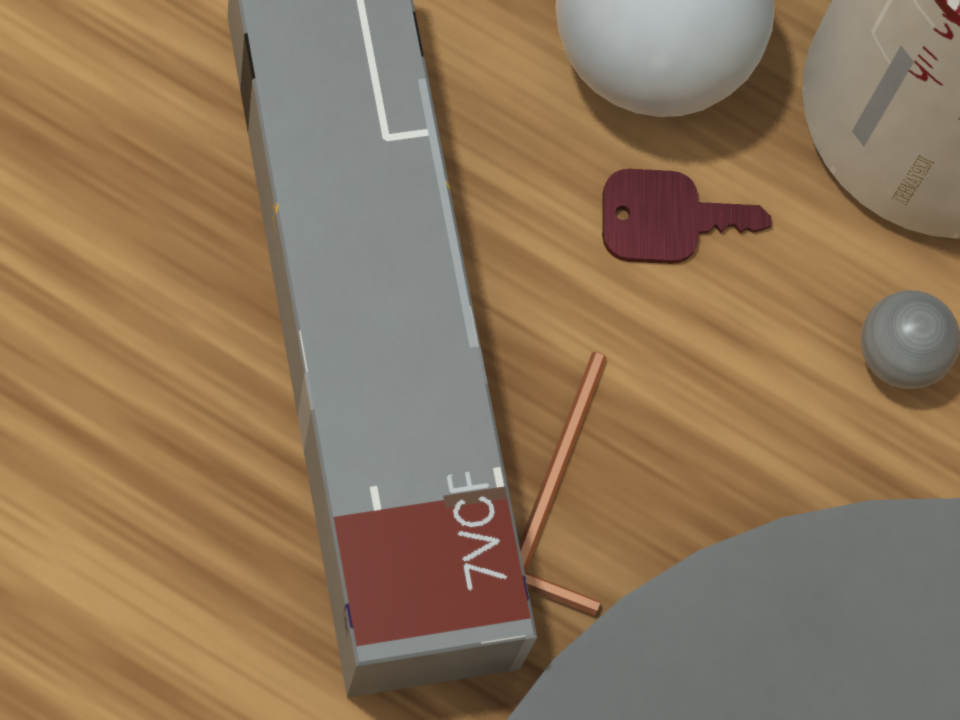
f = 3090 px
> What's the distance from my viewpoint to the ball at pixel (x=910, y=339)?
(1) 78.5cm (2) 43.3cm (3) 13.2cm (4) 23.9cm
(1) 78.5cm
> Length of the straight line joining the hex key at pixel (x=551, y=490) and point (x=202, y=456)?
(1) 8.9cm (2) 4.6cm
(1) 8.9cm
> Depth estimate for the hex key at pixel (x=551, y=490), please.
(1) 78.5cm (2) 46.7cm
(1) 78.5cm
